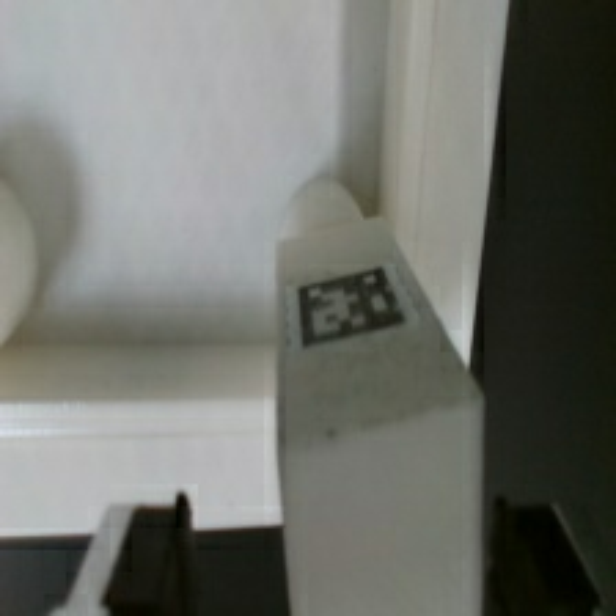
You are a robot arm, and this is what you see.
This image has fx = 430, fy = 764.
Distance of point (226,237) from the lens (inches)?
6.0
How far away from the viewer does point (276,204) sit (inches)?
6.0
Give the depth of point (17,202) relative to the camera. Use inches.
5.6
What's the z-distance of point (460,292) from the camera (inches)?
5.4
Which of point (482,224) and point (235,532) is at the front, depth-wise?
point (482,224)
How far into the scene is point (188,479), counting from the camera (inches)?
5.6
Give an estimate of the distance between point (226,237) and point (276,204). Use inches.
0.7
